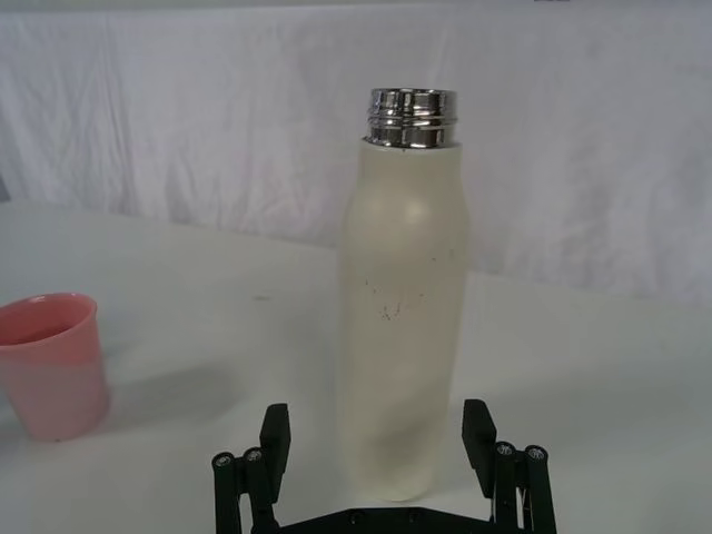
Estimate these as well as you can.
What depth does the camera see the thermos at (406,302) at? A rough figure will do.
approximately 8 inches

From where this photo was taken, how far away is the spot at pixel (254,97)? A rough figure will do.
approximately 25 inches

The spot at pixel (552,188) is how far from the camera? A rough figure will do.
approximately 22 inches

